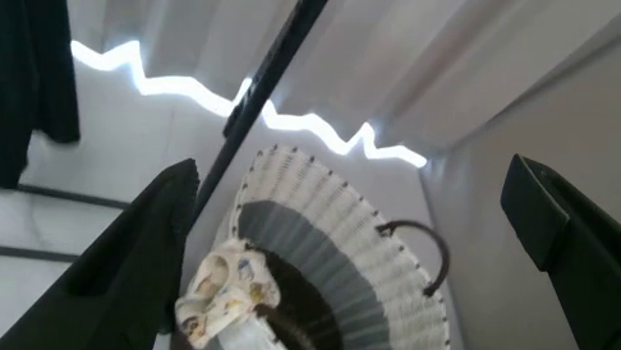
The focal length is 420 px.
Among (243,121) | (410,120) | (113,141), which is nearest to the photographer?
(243,121)

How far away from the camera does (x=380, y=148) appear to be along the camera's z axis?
149.2 centimetres

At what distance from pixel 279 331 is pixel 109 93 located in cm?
86.0

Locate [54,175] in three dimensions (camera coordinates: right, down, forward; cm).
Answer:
(-57.5, 0.1, 93.6)

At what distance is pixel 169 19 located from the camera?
1048 millimetres

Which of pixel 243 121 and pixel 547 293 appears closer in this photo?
pixel 243 121

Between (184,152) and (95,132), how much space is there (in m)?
0.22

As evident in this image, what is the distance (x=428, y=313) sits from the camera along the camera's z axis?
70.5 centimetres

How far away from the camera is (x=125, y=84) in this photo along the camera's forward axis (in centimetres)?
112.3

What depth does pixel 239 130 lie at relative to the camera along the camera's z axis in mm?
648

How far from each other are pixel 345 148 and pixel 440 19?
0.52 metres

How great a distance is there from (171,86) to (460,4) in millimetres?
804

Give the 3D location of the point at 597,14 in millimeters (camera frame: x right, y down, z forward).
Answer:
(742, -415, 1041)

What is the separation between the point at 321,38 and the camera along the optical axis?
111.7 centimetres

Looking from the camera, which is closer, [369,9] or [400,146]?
[369,9]

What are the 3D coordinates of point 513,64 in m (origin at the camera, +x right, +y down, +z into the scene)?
(0.586, -0.320, 1.176)

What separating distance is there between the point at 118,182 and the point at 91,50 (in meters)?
0.38

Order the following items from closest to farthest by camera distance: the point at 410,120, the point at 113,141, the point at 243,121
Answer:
the point at 243,121
the point at 113,141
the point at 410,120

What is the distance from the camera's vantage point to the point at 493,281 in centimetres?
125.1

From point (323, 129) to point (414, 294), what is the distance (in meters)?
0.77

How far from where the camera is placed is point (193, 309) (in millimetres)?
503

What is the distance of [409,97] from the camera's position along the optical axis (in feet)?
4.23

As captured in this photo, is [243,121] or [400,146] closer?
[243,121]
